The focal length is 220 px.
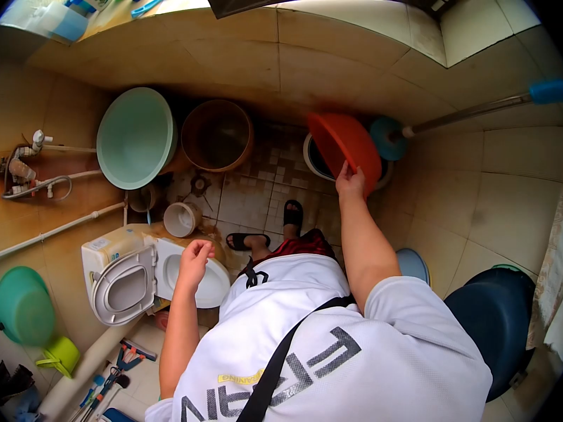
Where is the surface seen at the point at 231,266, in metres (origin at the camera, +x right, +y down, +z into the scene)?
(-0.323, 0.365, 1.358)

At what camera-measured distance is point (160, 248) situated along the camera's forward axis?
95.5 cm

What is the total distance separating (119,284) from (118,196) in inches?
19.83

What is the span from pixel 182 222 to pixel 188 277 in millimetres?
973

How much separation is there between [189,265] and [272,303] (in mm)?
229

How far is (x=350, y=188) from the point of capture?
534 millimetres

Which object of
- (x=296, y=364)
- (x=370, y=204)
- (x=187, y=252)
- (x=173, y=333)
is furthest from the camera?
(x=370, y=204)

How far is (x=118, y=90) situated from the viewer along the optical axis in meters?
0.623

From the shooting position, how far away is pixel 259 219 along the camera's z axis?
1294 mm

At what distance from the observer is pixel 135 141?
2.325ft

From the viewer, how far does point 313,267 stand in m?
0.492

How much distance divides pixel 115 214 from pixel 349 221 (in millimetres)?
1206

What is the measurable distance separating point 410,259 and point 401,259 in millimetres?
46

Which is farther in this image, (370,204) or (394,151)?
(370,204)

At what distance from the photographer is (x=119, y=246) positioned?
757 millimetres

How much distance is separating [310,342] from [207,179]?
1.229 meters

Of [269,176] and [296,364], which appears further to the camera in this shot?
[269,176]

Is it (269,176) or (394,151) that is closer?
(394,151)

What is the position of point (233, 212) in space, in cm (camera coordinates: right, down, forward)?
(-28.8, 0.8, 129.2)

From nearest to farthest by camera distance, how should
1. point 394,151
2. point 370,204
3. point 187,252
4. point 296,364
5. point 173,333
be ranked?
point 296,364
point 173,333
point 187,252
point 394,151
point 370,204

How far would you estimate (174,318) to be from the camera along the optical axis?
1.207 feet

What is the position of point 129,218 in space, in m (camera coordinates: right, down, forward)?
(-0.926, 0.043, 1.093)

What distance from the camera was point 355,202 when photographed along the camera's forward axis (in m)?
0.489
